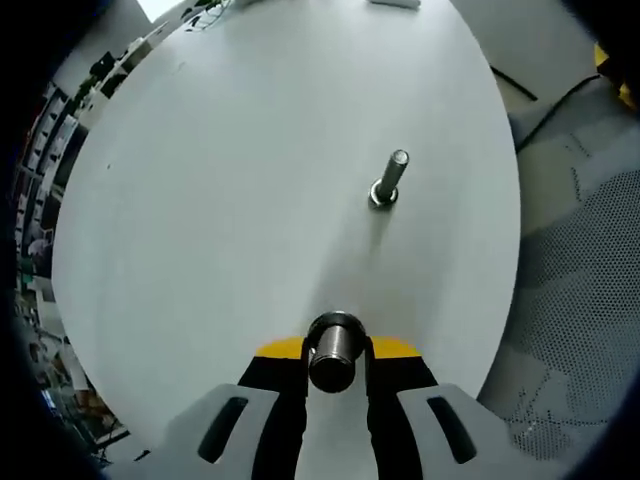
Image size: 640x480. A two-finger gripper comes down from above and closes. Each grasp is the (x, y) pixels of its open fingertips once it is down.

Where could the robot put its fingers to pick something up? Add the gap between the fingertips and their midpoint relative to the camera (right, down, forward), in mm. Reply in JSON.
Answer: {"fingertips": [[368, 166], [414, 188]], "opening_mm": 32, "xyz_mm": [36, -42, 123]}

